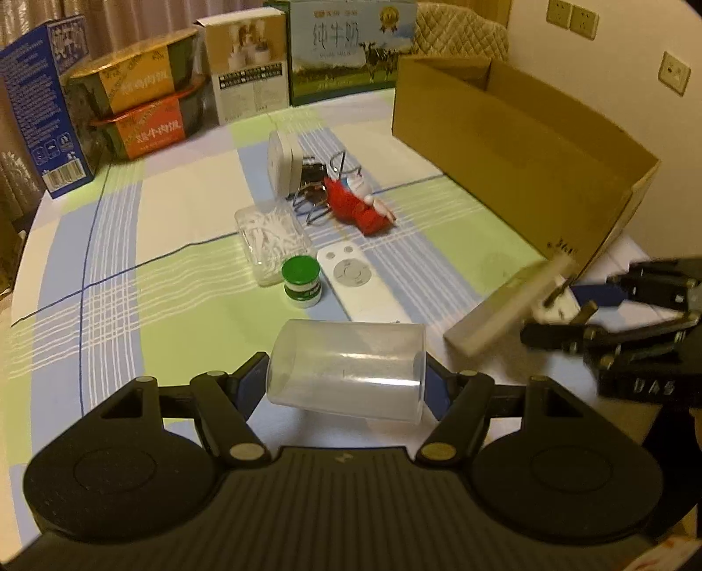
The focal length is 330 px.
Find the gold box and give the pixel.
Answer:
[505, 307]

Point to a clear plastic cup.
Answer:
(346, 371)

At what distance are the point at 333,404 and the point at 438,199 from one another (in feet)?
0.998

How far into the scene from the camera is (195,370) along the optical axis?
0.761 ft

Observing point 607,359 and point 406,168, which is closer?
point 607,359

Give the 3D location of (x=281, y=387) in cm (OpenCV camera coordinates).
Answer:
(-2.7, 4.8, 13.8)

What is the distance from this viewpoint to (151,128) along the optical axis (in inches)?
15.72

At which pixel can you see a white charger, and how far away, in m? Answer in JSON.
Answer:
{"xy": [282, 162], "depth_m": 0.318}

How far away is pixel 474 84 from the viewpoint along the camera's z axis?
454mm

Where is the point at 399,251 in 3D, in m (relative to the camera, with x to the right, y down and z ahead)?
(0.054, -0.026, 0.317)

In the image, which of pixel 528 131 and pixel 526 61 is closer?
pixel 528 131

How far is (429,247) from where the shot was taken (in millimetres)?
321

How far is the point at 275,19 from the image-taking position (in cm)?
38.9

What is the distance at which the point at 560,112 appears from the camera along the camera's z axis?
378 millimetres

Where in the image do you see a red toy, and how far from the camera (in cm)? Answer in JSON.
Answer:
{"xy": [359, 206], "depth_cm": 31.2}

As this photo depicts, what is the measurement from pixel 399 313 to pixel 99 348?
0.270 m

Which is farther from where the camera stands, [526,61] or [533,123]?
[526,61]

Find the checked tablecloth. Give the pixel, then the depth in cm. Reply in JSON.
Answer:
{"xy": [184, 280], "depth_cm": 28.6}

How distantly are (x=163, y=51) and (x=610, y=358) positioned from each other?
54.2cm

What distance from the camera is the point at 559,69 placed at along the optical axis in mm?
663

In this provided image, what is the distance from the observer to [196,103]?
42.9 cm

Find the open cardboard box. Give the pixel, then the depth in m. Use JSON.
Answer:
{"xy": [517, 145], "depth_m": 0.281}

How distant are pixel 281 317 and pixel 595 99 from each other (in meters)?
0.987
